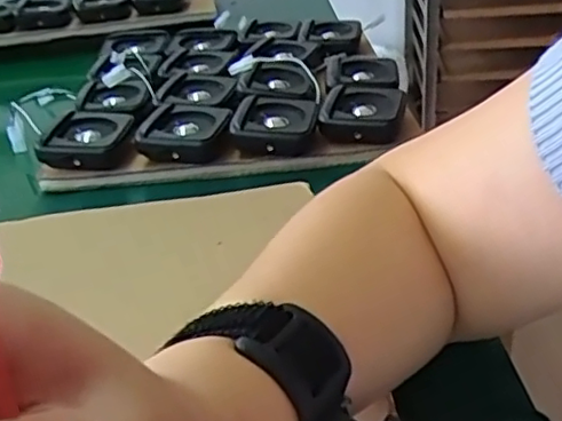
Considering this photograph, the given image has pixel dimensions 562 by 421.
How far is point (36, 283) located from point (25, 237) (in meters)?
0.04

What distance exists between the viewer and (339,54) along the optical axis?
0.70 metres

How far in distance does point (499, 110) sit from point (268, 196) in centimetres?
21.9

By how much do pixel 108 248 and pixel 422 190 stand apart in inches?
10.64

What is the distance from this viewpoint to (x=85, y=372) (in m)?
0.14

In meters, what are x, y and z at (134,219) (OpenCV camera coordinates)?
(-0.105, 0.006, 0.499)

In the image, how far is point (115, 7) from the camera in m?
0.90

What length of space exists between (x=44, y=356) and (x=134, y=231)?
372 mm

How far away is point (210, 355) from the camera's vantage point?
20.5 centimetres

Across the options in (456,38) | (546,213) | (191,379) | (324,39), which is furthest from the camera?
(456,38)

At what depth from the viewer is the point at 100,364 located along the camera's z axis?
0.14m

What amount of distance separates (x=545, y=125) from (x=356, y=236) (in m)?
0.09

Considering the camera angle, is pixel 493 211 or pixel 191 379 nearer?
pixel 191 379

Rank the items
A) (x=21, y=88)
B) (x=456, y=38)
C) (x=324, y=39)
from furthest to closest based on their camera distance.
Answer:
1. (x=456, y=38)
2. (x=21, y=88)
3. (x=324, y=39)

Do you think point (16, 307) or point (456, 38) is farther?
point (456, 38)

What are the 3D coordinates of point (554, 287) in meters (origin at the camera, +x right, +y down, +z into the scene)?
(0.114, 0.032, 0.290)

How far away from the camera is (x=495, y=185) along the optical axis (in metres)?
0.30

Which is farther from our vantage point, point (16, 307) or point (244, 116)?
point (244, 116)

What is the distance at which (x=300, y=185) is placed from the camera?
501 mm

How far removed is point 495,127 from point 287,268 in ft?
0.39

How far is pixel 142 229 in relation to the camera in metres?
0.50

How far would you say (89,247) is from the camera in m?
0.50

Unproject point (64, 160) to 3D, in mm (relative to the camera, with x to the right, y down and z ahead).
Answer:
(-168, -39, 542)
